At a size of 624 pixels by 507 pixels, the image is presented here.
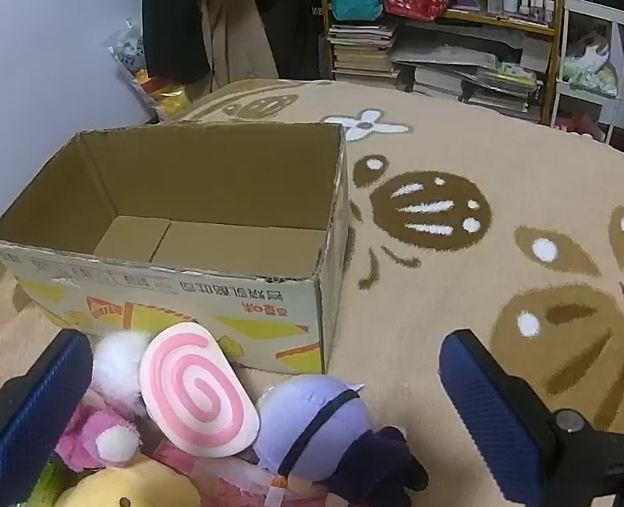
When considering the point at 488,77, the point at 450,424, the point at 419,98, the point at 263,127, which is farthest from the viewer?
the point at 488,77

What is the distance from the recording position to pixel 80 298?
0.257 m

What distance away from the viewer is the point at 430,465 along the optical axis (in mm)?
227

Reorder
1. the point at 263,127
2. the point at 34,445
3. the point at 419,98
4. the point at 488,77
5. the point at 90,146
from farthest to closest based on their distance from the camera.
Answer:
the point at 488,77 > the point at 419,98 > the point at 90,146 > the point at 263,127 > the point at 34,445

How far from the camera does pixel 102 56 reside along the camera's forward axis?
3.562 ft

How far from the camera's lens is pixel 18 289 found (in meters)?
0.357

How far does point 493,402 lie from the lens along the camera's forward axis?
7.9cm

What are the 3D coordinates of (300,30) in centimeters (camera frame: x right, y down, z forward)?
(-2.2, -69.8, 117.8)

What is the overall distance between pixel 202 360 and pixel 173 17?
3.608 ft

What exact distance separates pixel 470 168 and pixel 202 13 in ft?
3.175

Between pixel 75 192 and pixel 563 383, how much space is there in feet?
1.415

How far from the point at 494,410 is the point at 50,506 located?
246 millimetres

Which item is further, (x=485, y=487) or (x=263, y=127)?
(x=263, y=127)

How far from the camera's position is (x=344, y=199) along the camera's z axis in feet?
0.937

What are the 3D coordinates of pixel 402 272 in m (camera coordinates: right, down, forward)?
(0.074, 0.016, 0.337)

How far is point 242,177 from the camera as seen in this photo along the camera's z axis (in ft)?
1.099

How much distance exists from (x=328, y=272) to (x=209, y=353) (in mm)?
80

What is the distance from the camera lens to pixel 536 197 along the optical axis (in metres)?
0.388

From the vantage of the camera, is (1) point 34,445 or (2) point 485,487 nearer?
(1) point 34,445

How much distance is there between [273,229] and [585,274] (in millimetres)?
287

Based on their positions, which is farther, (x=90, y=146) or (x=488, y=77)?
(x=488, y=77)

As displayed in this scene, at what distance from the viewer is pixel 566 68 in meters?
0.874

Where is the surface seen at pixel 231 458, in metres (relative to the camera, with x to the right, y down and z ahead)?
(-0.044, 0.121, 0.220)
